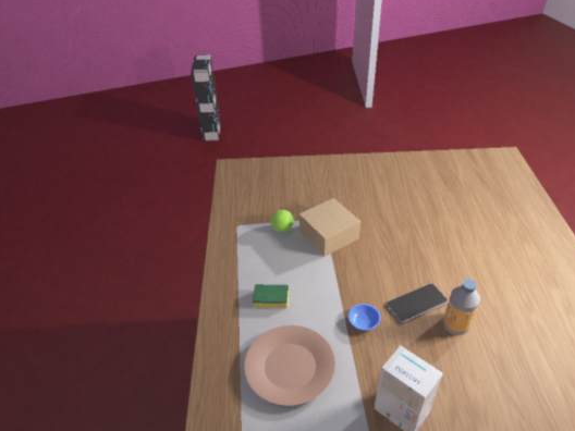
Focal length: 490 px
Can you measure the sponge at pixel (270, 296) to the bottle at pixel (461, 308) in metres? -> 0.46
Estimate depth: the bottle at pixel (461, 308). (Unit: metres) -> 1.09
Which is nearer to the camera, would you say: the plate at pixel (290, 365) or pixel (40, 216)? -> plate at pixel (290, 365)
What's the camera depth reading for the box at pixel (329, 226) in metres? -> 1.35
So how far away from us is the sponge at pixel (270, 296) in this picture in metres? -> 1.23
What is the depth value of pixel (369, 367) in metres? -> 1.10
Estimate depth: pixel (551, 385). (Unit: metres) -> 1.05
